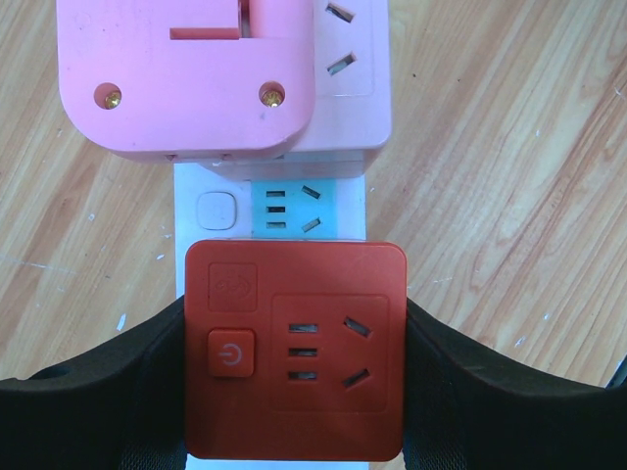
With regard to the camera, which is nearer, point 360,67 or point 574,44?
point 360,67

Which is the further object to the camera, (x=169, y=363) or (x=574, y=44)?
(x=574, y=44)

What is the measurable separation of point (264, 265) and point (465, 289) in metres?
0.123

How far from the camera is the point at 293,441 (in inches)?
4.31

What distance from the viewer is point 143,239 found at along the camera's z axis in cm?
20.5

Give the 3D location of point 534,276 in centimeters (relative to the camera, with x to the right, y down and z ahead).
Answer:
(10.1, 1.9, 19.6)

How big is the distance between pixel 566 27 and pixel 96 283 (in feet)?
0.830

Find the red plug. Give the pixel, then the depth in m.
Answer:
[294,352], 0.110 m

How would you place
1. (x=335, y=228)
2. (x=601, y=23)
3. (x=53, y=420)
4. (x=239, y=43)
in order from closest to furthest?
(x=53, y=420) → (x=239, y=43) → (x=335, y=228) → (x=601, y=23)

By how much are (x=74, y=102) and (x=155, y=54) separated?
0.021 meters

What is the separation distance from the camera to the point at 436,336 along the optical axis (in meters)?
0.098

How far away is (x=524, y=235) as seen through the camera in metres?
0.196

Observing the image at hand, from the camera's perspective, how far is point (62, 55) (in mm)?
91

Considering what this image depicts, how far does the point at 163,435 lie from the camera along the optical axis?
9.3 cm

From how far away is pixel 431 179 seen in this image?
0.198 meters

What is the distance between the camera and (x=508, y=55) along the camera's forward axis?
0.196m

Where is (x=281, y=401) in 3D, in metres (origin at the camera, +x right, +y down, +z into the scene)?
(-0.008, 0.043, 0.109)

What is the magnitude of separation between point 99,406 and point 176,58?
0.072m
